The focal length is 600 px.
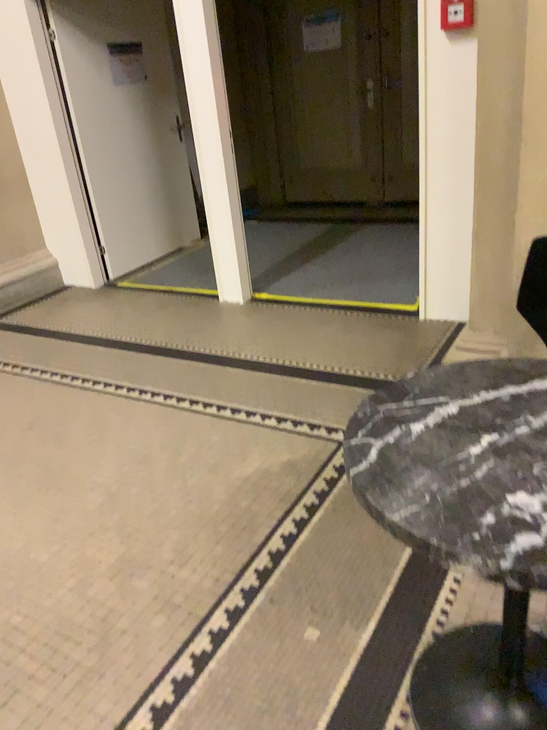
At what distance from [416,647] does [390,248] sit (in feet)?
11.8

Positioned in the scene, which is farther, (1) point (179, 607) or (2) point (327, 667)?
(1) point (179, 607)

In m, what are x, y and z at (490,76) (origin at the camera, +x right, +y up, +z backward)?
(0.72, 0.93, -2.00)

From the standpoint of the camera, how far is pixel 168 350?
3367mm

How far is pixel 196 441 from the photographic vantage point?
251cm

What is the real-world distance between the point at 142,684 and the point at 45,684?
0.26m

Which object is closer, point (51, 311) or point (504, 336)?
point (504, 336)

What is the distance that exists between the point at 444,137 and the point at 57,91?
2.77 metres

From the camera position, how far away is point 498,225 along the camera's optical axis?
2240 mm

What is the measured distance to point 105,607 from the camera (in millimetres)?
1745

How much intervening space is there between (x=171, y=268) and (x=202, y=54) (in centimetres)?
184

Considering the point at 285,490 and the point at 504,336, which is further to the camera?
the point at 504,336

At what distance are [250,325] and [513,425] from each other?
256cm

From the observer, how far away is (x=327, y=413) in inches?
102

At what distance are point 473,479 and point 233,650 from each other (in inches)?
36.3

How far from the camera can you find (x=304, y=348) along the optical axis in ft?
10.6

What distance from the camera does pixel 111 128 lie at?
464 centimetres

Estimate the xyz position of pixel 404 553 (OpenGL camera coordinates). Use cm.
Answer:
(40, -59, -183)

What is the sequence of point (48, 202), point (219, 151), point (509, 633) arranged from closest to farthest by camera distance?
point (509, 633)
point (219, 151)
point (48, 202)

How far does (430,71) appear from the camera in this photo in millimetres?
2891

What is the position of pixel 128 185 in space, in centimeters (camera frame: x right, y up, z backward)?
(-116, 138, -488)

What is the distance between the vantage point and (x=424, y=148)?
9.89 ft

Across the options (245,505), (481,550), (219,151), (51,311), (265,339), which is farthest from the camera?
(51,311)
